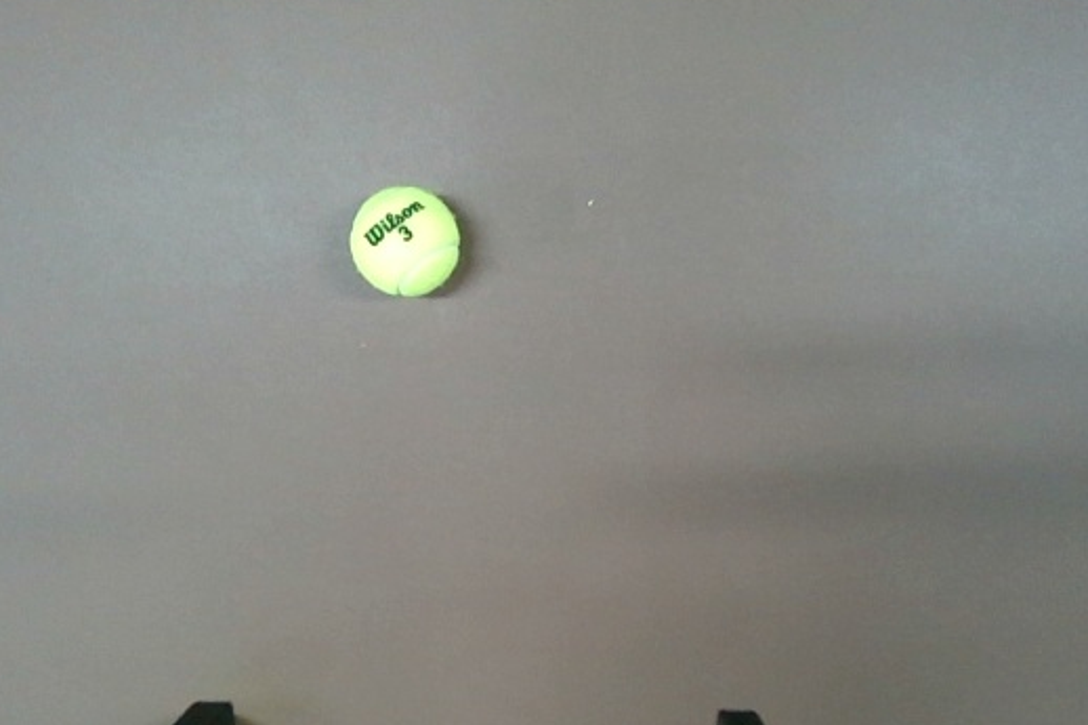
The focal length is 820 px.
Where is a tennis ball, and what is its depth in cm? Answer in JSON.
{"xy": [406, 234], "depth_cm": 49.3}
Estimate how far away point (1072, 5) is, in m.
0.506
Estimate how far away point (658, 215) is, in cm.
54.3
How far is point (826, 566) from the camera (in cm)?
59.3
